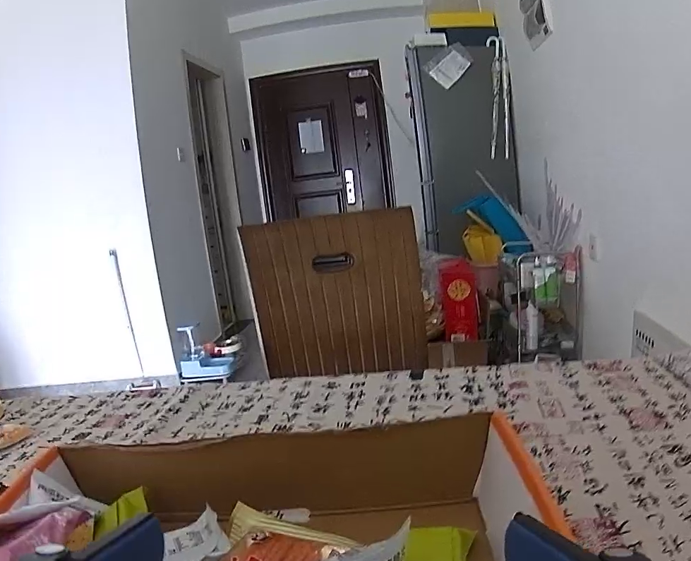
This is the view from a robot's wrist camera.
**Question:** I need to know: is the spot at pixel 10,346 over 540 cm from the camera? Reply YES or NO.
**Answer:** NO

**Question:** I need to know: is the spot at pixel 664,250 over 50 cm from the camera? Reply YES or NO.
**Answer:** YES

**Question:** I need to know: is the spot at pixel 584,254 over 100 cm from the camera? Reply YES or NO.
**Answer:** YES

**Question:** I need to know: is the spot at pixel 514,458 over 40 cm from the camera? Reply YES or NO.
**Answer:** NO

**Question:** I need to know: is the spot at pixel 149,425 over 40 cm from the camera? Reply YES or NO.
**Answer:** YES

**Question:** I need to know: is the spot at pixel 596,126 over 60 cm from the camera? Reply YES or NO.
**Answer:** YES

